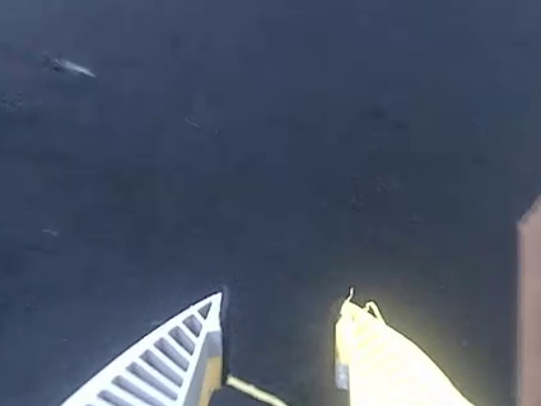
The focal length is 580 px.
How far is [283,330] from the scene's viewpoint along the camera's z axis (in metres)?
0.196

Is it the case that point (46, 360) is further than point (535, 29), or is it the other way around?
point (535, 29)

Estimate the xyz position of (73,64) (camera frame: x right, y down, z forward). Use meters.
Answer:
(-0.087, -0.061, 0.264)

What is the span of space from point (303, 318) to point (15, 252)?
0.334ft

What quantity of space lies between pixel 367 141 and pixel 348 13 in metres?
0.092

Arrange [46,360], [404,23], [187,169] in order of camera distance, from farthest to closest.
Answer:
[404,23] > [187,169] > [46,360]

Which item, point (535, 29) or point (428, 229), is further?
point (535, 29)

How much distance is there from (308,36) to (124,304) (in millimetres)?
168

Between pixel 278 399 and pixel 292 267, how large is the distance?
4.9 cm

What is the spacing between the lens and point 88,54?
26.9cm

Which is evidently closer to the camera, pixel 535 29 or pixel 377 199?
pixel 377 199

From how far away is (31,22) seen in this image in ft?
0.913

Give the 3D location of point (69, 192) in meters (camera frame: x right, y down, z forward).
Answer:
(-0.075, -0.004, 0.221)

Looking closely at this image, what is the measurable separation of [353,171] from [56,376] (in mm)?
136

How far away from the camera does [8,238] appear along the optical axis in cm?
20.7

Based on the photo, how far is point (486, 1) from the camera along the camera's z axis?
0.332 metres

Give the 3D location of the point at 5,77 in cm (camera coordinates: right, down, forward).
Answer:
(-11.3, -5.3, 25.5)

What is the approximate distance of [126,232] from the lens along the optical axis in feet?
0.699

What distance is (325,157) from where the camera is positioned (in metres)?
0.246

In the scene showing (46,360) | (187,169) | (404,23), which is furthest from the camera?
(404,23)

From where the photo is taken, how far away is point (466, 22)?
0.317 m

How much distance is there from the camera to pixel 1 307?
0.191 m

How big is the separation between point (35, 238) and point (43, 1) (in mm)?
139
